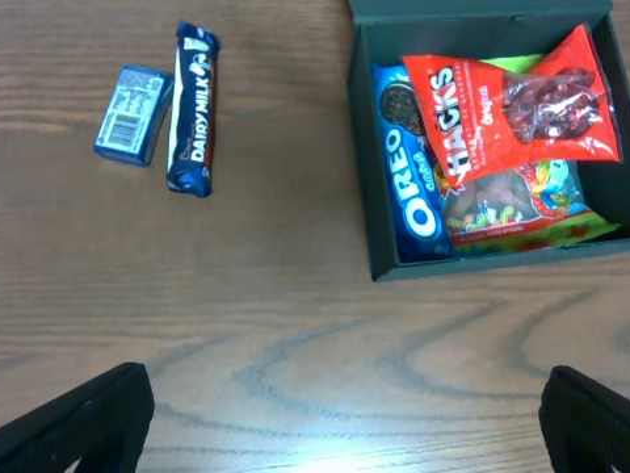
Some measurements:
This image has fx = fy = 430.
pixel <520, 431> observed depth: 12.7in
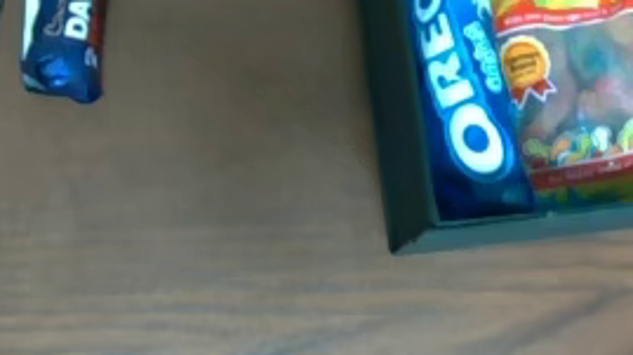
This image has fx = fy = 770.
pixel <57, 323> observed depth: 13.2in
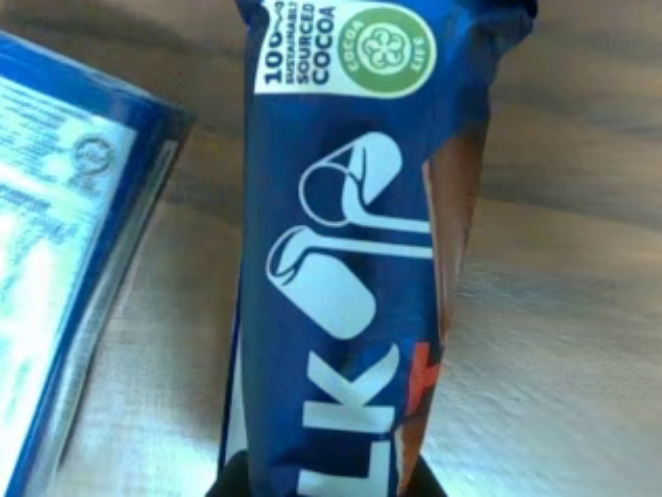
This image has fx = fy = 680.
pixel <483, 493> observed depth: 5.1in
